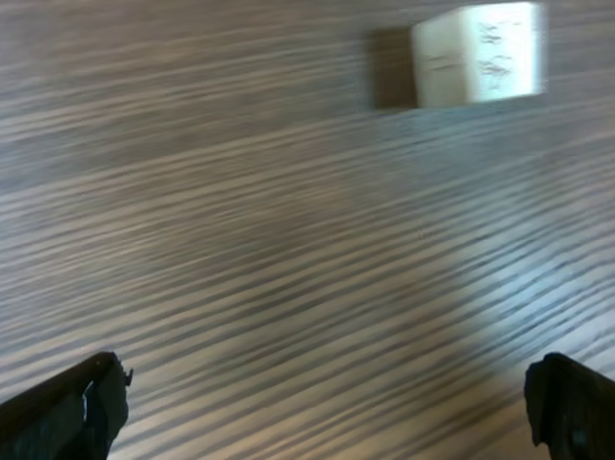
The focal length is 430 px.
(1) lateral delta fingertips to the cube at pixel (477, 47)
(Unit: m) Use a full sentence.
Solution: The left/right displacement of the cube at pixel (477, 47) relative to the tool tip is 0.046 m to the right.
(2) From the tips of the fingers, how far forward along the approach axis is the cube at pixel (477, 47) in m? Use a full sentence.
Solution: Along the gripper's pointing direction, the cube at pixel (477, 47) lies ahead of the fingertips by 0.076 m.
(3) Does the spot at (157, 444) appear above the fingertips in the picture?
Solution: No.
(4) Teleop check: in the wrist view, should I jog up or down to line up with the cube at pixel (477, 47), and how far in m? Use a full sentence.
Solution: To bring the jaws onto the cube at pixel (477, 47) vertically in the wrist view, the gripper should travel 0.064 m up.
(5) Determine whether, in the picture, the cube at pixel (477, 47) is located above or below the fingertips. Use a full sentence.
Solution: The cube at pixel (477, 47) appears above the fingertips in the picture.
